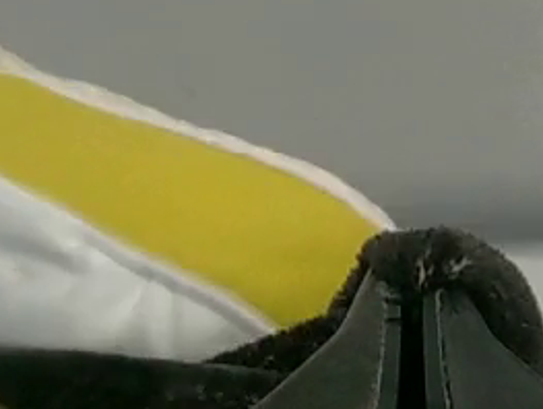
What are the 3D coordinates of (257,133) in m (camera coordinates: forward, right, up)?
(0.849, -0.013, 0.074)

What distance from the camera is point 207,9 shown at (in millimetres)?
741

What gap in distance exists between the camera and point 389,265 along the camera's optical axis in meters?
0.133

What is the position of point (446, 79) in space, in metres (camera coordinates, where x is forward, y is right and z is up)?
(0.718, 0.158, 0.113)

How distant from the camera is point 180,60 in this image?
80.0cm

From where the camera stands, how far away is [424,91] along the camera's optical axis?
73.7cm

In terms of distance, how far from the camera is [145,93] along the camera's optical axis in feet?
2.800

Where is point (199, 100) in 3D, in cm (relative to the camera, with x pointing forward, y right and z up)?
(83.5, -7.0, 10.5)

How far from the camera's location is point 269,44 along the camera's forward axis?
751mm

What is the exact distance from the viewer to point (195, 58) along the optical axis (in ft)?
2.598

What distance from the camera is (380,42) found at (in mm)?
709

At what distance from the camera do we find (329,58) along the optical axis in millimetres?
743

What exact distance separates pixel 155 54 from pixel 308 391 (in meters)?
0.742
